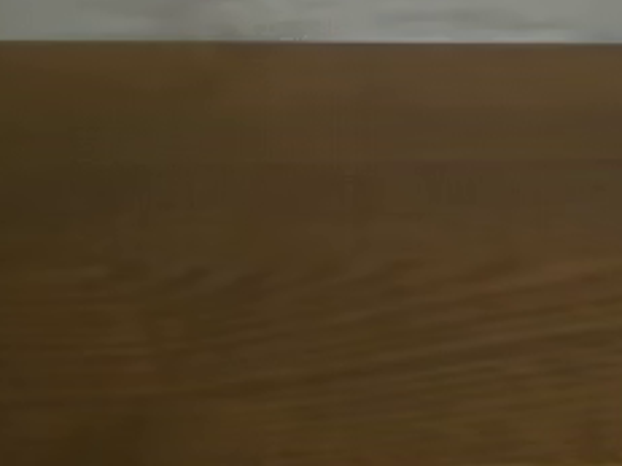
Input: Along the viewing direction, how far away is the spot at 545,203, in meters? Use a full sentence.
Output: The spot at 545,203 is at a depth of 0.456 m.
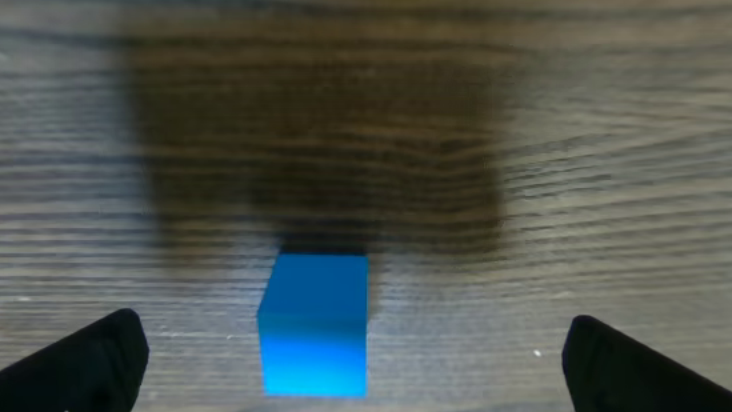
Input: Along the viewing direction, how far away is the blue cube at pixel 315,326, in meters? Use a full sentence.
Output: The blue cube at pixel 315,326 is at a depth of 0.100 m.
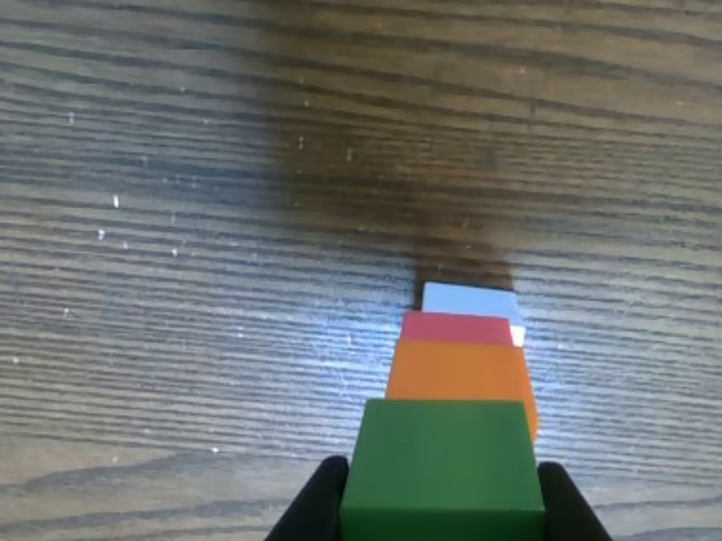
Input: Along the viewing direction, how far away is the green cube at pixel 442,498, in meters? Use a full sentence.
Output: The green cube at pixel 442,498 is at a depth of 0.079 m.
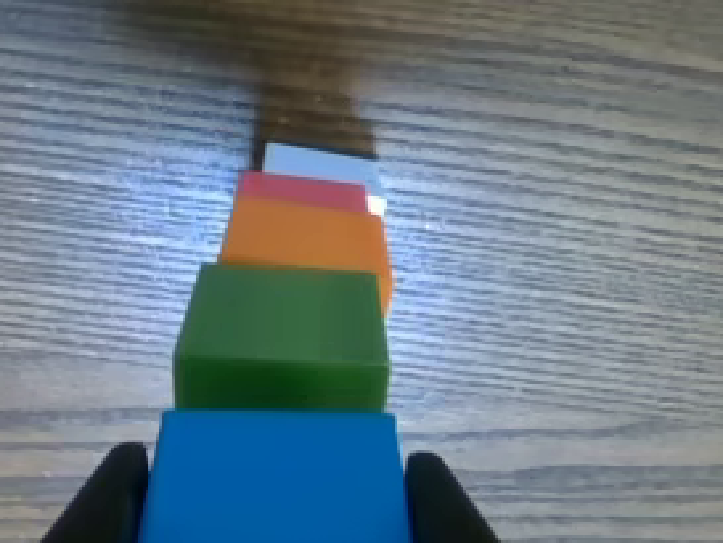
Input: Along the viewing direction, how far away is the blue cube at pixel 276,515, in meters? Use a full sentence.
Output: The blue cube at pixel 276,515 is at a depth of 0.080 m.
